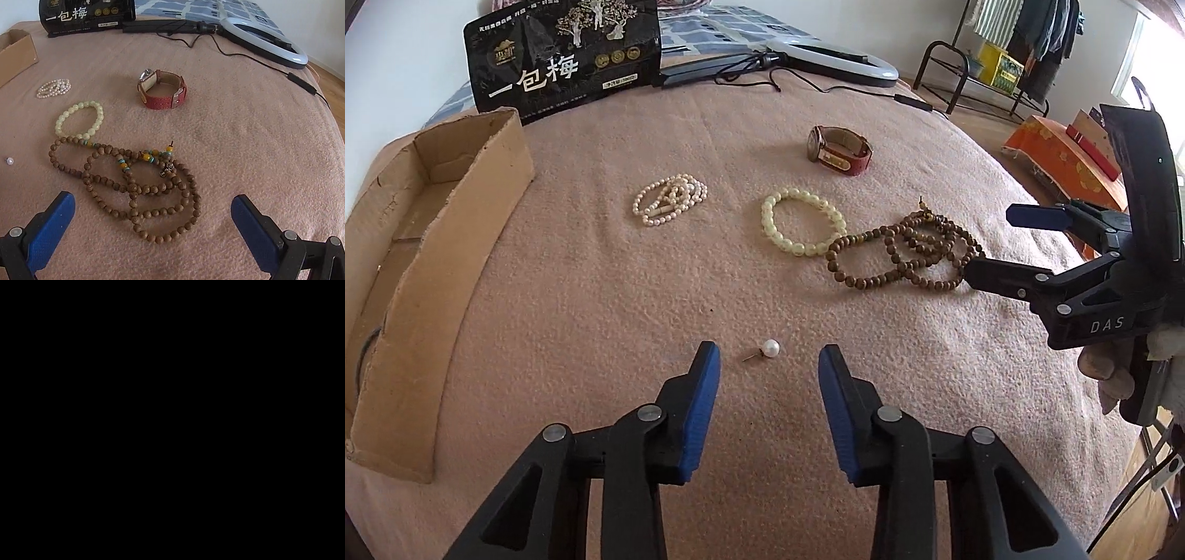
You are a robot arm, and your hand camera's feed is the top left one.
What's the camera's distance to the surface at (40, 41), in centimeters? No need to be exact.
34 cm.
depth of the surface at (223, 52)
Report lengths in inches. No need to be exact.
13 in.
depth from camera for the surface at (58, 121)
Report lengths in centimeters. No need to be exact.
18 cm.
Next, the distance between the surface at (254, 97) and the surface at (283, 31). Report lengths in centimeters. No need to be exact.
147 cm.
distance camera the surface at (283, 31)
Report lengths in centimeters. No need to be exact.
116 cm.
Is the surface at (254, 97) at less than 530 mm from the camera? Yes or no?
Yes.
